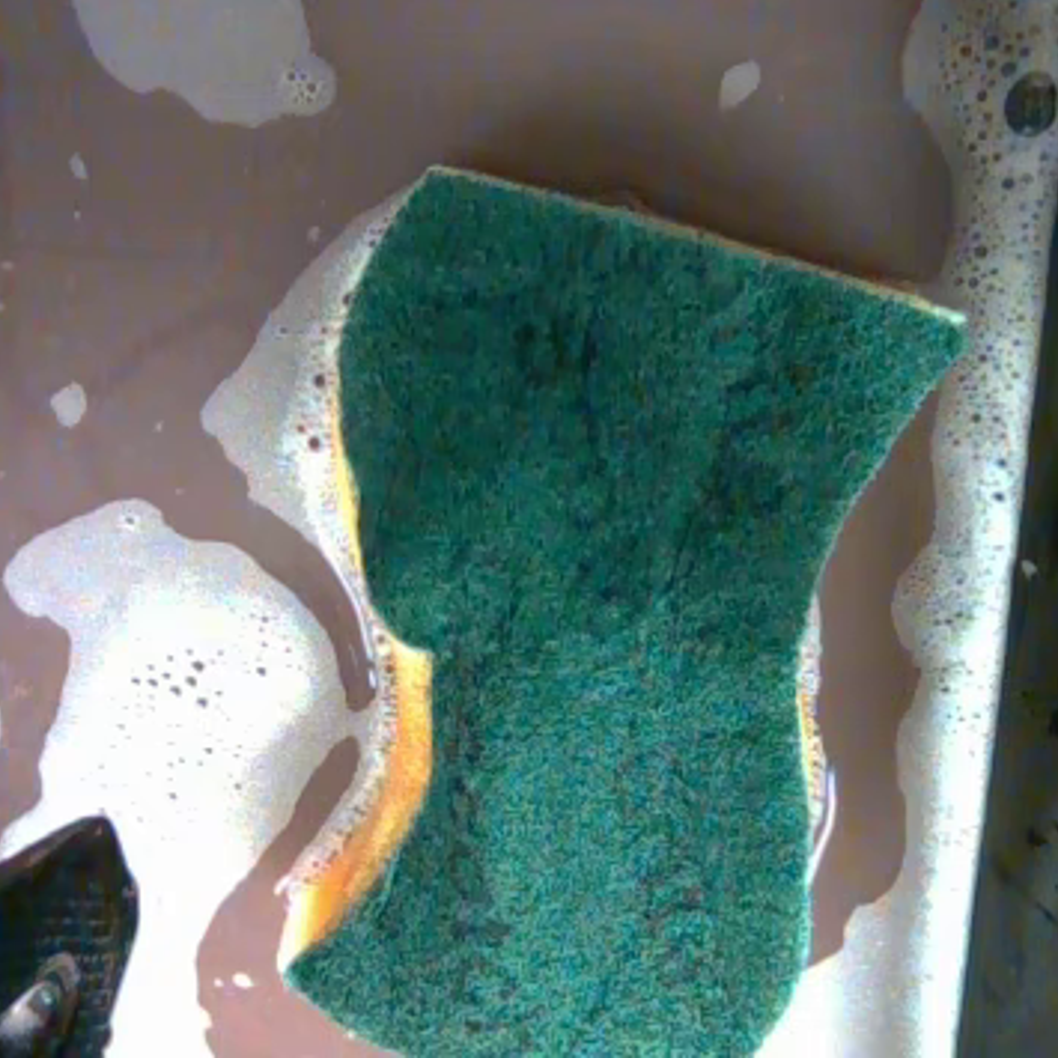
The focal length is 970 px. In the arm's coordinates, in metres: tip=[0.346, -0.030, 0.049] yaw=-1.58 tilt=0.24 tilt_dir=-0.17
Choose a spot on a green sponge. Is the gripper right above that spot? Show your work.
Green sponge: pixel (606, 523)
Spot straight below the gripper: (594, 756)
Offset right in the picture ≈ 0.001 m
Offset up in the picture ≈ 0.030 m
Picture right, in the arm's axes = (cos(yaw), sin(yaw)) = (cos(-1.58), sin(-1.58)) = (-0.009, -1.000)
Picture up, in the arm's axes = (-sin(yaw), cos(yaw)) = (1.000, -0.009)
Move = offset right × picture right + offset up × picture up = 0.001 × (-0.009, -1.000) + 0.030 × (1.000, -0.009) = (0.030, -0.001) m
New position = tip + move = (0.346, -0.030) + (0.030, -0.001) = (0.376, -0.031) m
Length of the move = √(0.030² + (-0.001)²) = 0.030 m
Lined up (within 0.02 m)? 0.030 ≥ 0.02, so no
